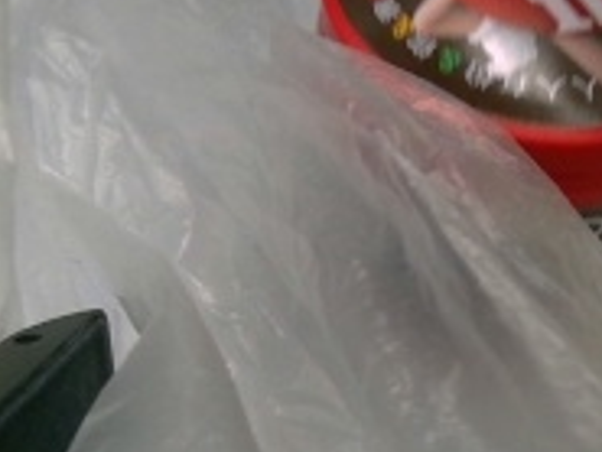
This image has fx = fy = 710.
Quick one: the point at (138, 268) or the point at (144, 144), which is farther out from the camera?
The point at (144, 144).

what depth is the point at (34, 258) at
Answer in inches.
6.6 in.

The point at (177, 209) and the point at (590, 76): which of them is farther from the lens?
The point at (177, 209).

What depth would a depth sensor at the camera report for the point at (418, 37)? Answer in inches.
3.8 in.

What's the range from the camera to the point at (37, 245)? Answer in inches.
6.6 in.

